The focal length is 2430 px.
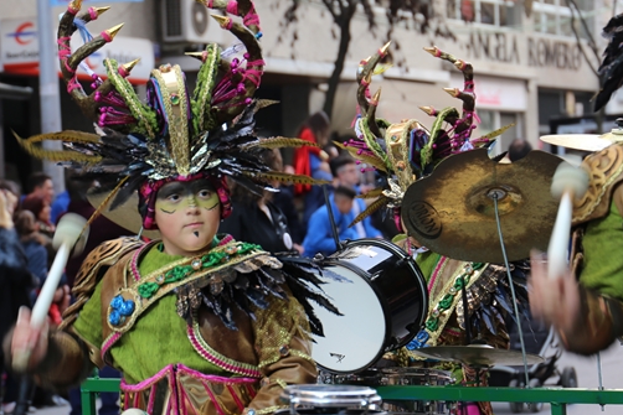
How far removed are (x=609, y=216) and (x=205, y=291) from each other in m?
1.41

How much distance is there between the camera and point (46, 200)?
20.1 metres

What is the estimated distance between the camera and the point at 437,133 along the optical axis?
35.1ft

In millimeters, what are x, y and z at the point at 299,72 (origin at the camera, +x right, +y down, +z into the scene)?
(-177, -2031, 36457)

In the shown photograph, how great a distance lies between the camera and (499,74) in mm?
46405

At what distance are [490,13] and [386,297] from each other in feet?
125

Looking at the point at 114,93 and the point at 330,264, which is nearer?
the point at 114,93

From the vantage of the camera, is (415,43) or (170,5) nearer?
(170,5)

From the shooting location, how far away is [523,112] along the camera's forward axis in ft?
159

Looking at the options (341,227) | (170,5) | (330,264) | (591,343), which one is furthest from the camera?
(170,5)

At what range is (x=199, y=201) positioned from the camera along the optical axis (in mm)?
7146

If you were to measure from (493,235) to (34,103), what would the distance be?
23.5 metres

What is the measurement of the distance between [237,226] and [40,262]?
127 inches

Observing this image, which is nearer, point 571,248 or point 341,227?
point 571,248

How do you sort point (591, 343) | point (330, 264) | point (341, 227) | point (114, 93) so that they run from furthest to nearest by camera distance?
point (341, 227), point (330, 264), point (114, 93), point (591, 343)

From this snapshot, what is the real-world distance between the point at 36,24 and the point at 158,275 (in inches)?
731

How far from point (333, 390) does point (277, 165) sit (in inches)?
409

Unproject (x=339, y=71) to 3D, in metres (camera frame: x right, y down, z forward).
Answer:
(0.35, -1.70, 30.20)

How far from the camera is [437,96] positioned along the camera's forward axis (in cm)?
4215

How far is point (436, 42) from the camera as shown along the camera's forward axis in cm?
4172

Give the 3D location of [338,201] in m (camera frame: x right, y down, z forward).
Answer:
(0.21, -0.05, 18.94)

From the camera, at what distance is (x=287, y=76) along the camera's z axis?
36.9 m

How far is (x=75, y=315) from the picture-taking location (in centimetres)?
754
